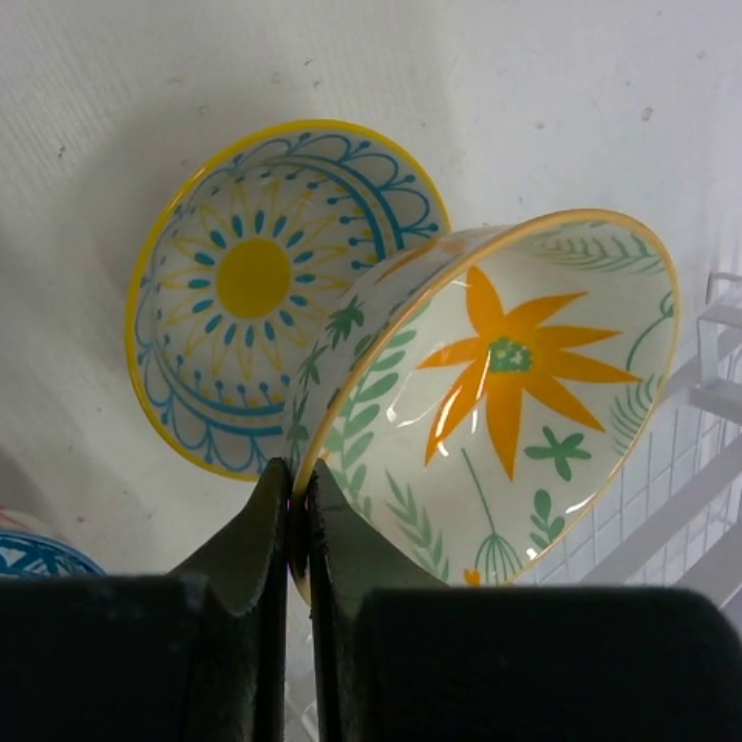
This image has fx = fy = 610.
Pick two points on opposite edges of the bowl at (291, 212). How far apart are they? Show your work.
Real size ≈ 10.9 cm
Opposite edges: (151, 424), (372, 131)
Apparent size = sqrt((372 - 151)^2 + (424 - 131)^2) = 367 px
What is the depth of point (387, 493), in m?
0.185
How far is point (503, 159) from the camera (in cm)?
28.3
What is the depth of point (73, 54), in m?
0.179
